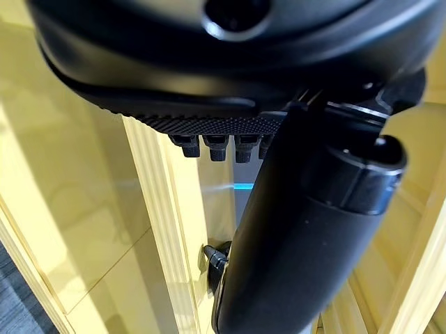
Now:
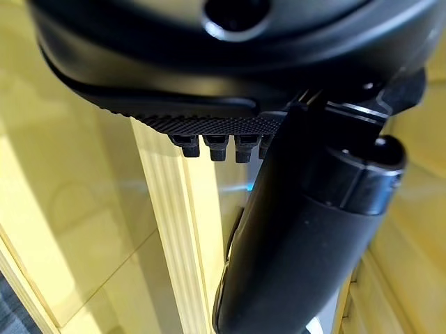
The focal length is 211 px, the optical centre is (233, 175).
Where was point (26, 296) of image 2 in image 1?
[35, 285]
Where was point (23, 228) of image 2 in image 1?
[31, 224]
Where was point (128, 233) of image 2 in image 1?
[125, 228]
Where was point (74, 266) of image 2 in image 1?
[76, 258]
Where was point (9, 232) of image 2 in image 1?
[19, 228]
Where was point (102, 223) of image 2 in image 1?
[101, 219]
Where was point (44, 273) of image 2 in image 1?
[50, 264]
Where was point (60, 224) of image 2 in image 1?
[64, 220]
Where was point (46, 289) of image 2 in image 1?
[52, 278]
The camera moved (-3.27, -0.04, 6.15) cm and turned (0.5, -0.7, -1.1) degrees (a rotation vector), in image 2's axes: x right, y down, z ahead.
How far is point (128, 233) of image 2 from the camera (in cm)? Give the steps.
Match in image 1: (125, 228)
Lens distortion: small
With the camera's turn undone = (125, 228) rotated by (-0.5, 0.7, 1.1) degrees = (127, 228)
Parallax in y = 228 - 233 = -5 px, too small to triangulate
Depth ~ 67.7 cm
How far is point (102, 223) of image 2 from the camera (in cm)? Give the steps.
Match in image 1: (101, 219)
Lens distortion: small
With the camera's turn undone = (101, 219) rotated by (-0.5, 0.7, 1.1) degrees = (103, 218)
Parallax in y = 218 - 223 = -5 px, too small to triangulate
Depth ~ 59.1 cm
